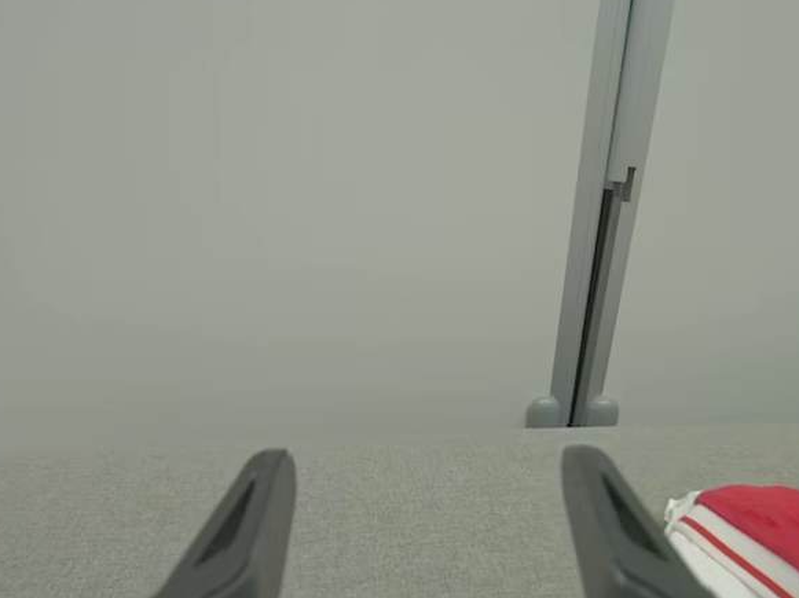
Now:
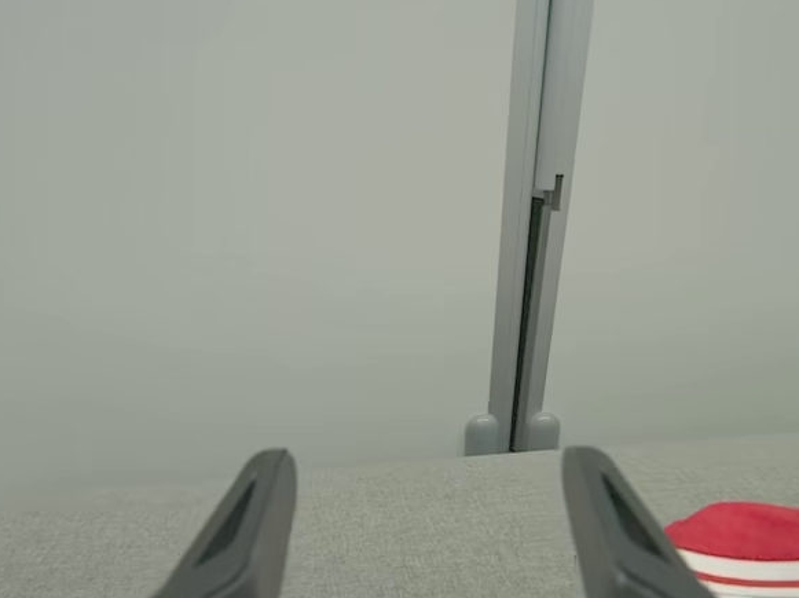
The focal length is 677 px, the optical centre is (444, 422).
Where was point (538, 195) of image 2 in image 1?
[609, 187]
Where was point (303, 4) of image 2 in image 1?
[398, 1]
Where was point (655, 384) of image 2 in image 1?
[714, 373]
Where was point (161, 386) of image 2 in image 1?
[247, 357]
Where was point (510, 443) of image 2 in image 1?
[569, 423]
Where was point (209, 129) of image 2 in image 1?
[305, 117]
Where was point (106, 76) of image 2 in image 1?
[214, 66]
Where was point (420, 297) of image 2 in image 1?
[491, 281]
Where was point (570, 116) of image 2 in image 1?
[644, 110]
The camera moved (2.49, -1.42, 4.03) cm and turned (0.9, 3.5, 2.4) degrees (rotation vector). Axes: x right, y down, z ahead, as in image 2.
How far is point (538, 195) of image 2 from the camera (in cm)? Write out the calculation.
Match in image 1: (609, 187)
Lens distortion: small
Corrected for the turn = (609, 187) rotated by (-0.9, -3.5, -2.4) degrees = (556, 196)
Shift in x = 556 − 538 = 18 px
Pixels from centre = 556 − 444 = 112 px
Depth = (focal length × move right − pixels from centre × move ahead) / shift = (677 × 2.49 − 112 × 4.03) / 18 = (1685.73 − 451.36) / 18 = 1234.37 / 18 = 68.6 cm
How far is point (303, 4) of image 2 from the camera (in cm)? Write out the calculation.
Match in image 1: (398, 1)
Lens distortion: small
Corrected for the turn = (398, 1) rotated by (-0.9, -3.5, -2.4) degrees = (340, 16)
Shift in x = 340 − 303 = 37 px
Pixels from centre = 340 − 444 = -104 px
Depth = (focal length × move right − pixels from centre × move ahead) / shift = (677 × 2.49 − (-104) × 4.03) / 37 = (1685.73 − (-419.12)) / 37 = 2104.85 / 37 = 56.9 cm
